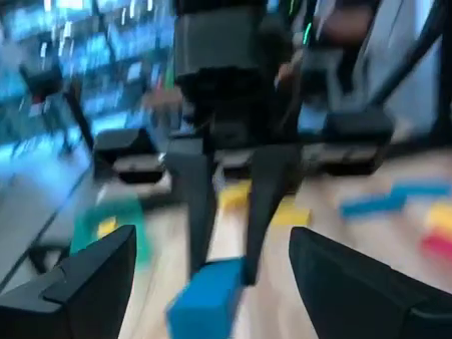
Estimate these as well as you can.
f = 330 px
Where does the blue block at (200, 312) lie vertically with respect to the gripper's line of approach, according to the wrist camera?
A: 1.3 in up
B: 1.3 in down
B
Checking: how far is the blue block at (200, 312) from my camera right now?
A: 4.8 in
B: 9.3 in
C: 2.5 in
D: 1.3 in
A
